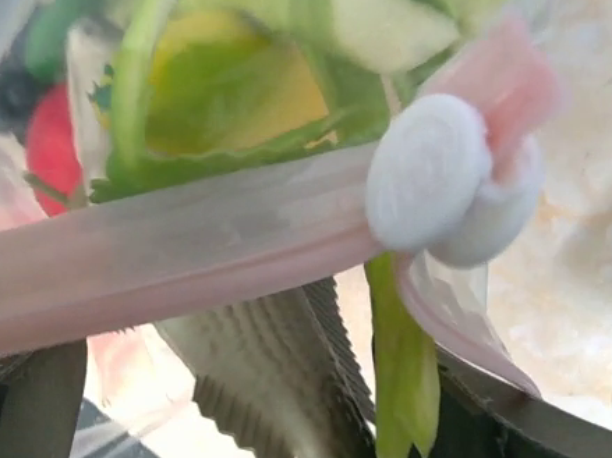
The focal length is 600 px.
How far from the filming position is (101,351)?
387 mm

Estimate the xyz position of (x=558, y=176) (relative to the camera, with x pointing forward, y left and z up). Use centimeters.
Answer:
(26.1, -10.4, 2.2)

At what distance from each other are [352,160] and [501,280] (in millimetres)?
217

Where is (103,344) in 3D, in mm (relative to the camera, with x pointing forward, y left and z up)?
(385, 134, -76)

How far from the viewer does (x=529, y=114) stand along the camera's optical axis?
0.244ft

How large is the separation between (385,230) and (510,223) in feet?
0.053

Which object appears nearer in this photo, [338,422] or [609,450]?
[609,450]

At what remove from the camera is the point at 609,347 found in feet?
0.875

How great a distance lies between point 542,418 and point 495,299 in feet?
0.655

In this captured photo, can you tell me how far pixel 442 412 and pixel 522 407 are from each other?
0.012m

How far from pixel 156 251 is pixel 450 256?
37 millimetres

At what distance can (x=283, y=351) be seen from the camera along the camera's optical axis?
0.110 m

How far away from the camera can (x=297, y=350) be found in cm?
11.0

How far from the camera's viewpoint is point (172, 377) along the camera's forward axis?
0.367 m

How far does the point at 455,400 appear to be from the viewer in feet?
0.316

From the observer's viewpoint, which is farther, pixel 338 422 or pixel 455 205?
pixel 338 422

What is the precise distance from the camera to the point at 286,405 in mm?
109

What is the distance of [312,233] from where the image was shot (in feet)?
0.247

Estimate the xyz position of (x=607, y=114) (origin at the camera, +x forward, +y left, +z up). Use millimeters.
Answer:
(251, -118, 45)

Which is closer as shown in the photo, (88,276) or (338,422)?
(88,276)
